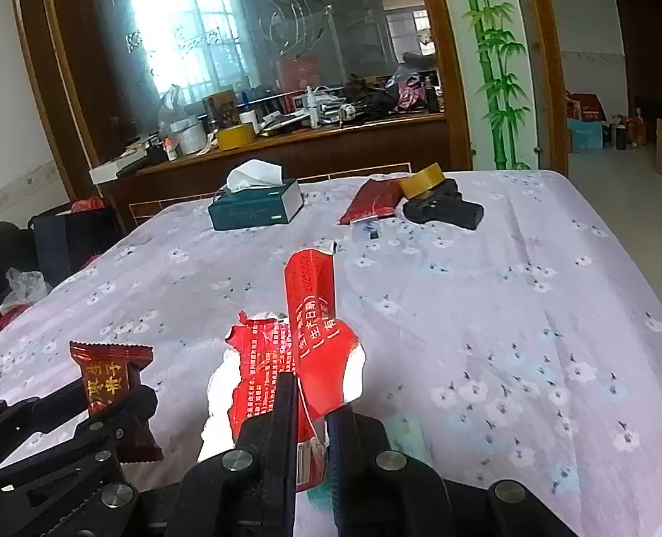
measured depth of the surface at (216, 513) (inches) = 2
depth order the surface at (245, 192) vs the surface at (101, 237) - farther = surface at (101, 237)
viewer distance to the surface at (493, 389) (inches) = 10
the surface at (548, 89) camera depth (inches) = 29
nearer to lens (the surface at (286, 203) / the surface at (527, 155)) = surface at (286, 203)
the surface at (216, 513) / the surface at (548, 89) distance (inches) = 38
